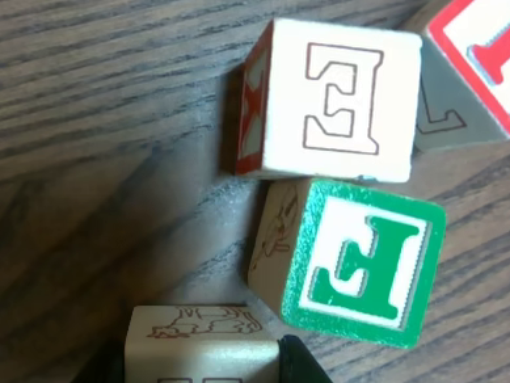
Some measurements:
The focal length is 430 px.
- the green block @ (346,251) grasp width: 4 centimetres
